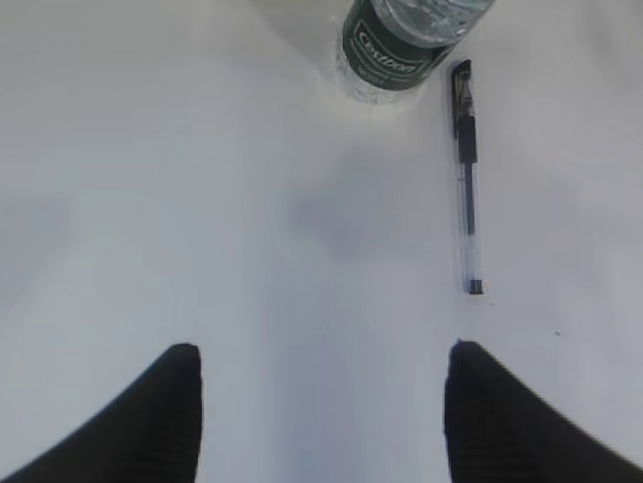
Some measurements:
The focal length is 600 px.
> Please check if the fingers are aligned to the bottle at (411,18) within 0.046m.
no
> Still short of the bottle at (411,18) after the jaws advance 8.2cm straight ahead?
yes
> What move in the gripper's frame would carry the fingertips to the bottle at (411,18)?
right by 0.043m, up by 0.063m and forward by 0.203m
